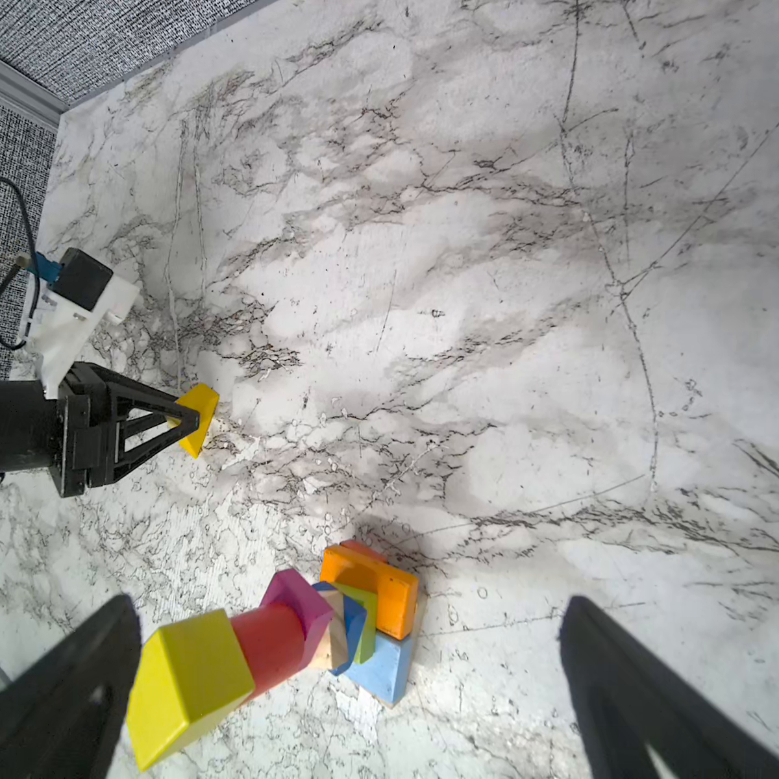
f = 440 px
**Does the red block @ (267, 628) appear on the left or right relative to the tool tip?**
I'd say left.

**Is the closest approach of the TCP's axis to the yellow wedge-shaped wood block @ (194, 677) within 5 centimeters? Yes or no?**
no

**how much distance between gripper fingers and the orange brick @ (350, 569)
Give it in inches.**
The gap is 6.6 inches.

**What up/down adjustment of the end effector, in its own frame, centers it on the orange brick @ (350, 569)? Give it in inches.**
The TCP, moving up or down in the tool frame to center on the orange brick @ (350, 569), needs to go 4.8 inches down.

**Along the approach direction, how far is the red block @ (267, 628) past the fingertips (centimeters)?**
Around 5.6 centimeters forward.

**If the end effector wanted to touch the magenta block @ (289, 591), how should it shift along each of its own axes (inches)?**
Shift 1.1 inches left, 3.4 inches down and 3.0 inches forward.

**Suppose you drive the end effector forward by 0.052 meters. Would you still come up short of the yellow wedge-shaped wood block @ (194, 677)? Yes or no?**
no

